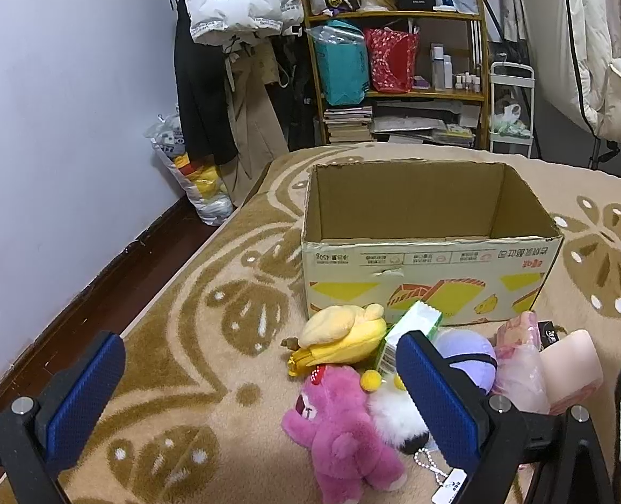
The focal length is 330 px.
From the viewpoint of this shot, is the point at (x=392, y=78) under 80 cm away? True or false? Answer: False
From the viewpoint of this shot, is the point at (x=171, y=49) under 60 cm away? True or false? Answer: False
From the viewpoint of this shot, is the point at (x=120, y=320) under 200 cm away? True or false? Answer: True
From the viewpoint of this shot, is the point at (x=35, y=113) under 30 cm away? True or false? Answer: False
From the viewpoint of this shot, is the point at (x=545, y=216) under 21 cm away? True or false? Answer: False
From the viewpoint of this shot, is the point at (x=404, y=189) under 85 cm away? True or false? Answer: True
